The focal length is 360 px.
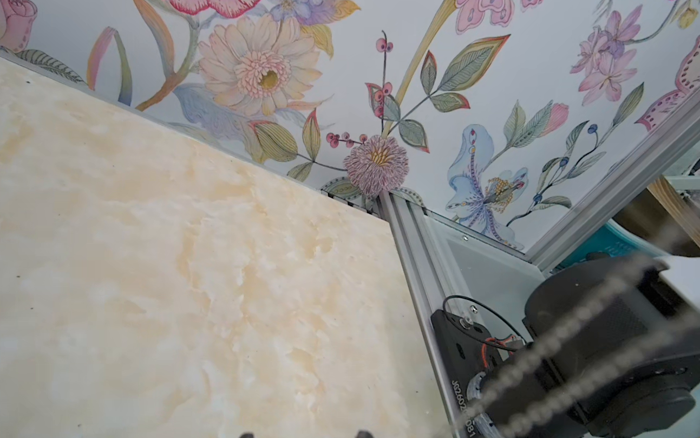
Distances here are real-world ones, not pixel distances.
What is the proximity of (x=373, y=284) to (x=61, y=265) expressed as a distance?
25.6cm

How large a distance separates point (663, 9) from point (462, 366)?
0.442 meters

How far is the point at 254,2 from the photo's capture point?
401 millimetres

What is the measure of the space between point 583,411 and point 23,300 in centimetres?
33.9

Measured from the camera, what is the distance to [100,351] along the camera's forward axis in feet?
0.595

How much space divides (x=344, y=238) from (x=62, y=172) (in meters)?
0.258

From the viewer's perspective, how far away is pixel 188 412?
0.603 ft

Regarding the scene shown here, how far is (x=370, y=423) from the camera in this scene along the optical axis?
0.792 feet

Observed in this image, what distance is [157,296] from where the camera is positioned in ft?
0.737

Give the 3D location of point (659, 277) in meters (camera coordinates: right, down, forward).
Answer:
(0.188, 0.035, 0.247)

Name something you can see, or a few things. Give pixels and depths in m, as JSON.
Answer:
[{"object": "marble tabletop", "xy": [74, 268], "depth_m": 0.208}]

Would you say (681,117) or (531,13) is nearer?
(531,13)

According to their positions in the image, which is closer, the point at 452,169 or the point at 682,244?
the point at 452,169

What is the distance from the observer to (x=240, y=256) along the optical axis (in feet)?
0.958

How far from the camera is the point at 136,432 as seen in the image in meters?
0.164

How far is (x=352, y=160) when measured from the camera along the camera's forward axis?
51.7 centimetres

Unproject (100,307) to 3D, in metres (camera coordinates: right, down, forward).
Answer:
(-0.149, 0.049, 0.199)

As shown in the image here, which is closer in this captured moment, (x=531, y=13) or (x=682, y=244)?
(x=531, y=13)
